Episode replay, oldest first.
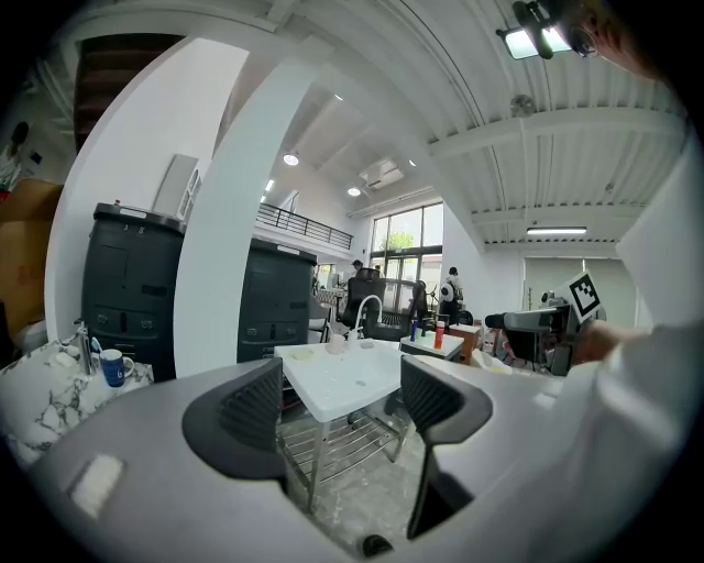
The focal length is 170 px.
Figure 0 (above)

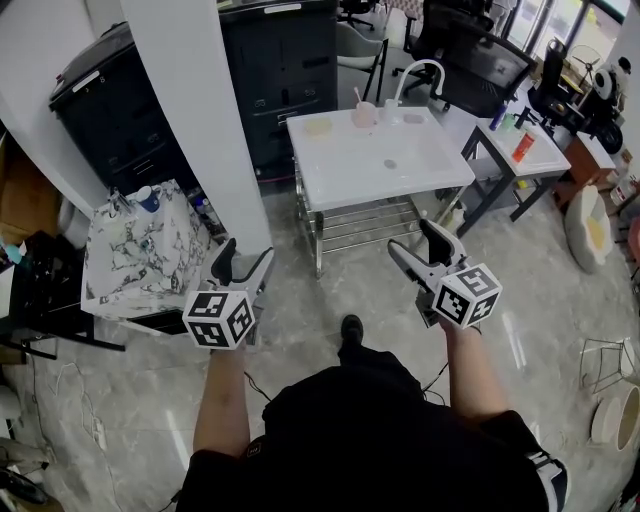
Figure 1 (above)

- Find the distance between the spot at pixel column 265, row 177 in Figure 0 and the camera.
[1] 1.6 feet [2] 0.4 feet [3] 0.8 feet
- [1] 1.6 feet
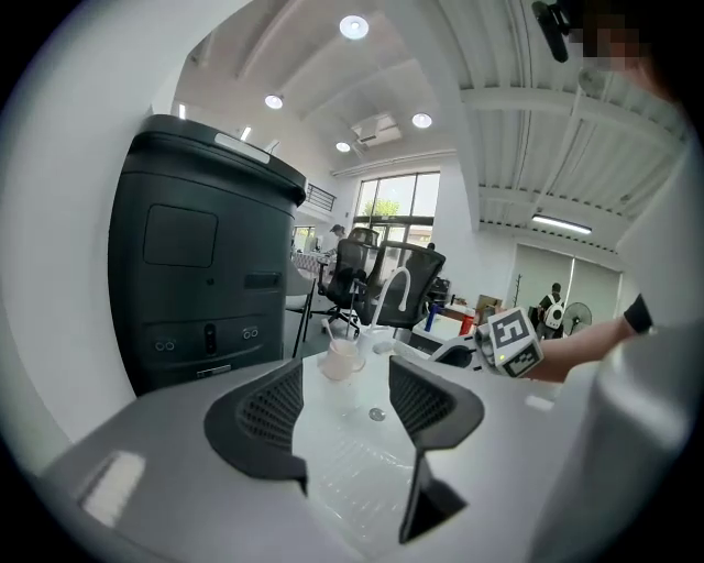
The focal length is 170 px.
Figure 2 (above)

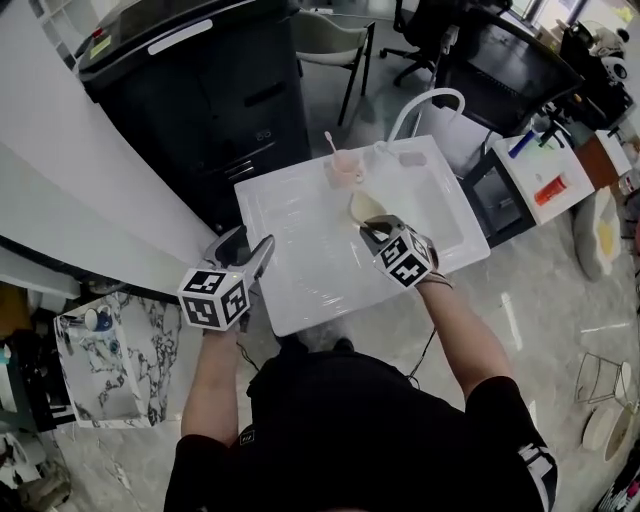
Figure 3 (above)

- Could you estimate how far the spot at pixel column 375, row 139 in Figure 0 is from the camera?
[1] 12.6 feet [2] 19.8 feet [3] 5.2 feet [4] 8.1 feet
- [1] 12.6 feet
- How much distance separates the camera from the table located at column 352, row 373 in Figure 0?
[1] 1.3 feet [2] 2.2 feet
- [2] 2.2 feet
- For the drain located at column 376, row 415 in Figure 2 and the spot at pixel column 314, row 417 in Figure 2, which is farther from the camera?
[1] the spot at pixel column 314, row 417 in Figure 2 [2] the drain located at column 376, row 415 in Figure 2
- [2] the drain located at column 376, row 415 in Figure 2
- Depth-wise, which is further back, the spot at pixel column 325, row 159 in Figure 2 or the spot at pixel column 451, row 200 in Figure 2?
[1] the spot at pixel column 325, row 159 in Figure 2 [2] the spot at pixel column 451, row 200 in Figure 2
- [1] the spot at pixel column 325, row 159 in Figure 2
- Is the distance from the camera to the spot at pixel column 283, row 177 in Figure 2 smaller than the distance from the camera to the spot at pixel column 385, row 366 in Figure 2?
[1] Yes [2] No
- [1] Yes
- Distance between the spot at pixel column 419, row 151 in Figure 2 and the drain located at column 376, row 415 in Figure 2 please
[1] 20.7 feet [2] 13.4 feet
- [1] 20.7 feet
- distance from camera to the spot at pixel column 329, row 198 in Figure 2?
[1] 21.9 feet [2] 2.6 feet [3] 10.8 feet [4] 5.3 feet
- [1] 21.9 feet
